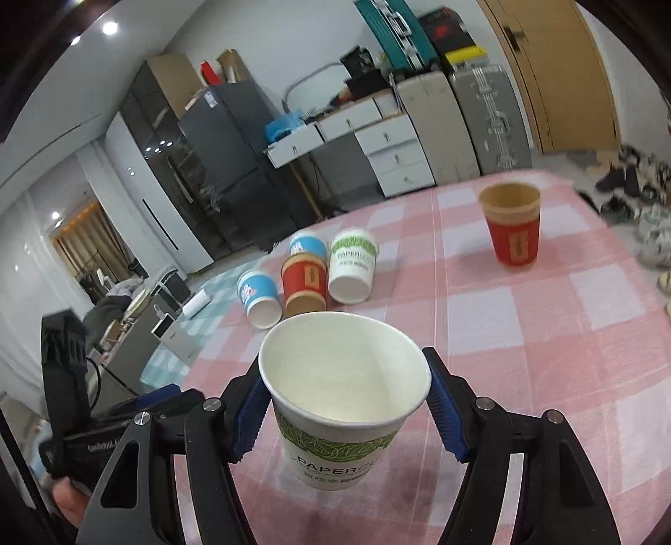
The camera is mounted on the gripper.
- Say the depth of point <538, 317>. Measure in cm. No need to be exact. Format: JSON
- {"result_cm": 20}
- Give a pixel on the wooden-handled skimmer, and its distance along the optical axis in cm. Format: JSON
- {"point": null, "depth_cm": null}
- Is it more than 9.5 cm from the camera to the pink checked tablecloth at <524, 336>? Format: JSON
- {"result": true}
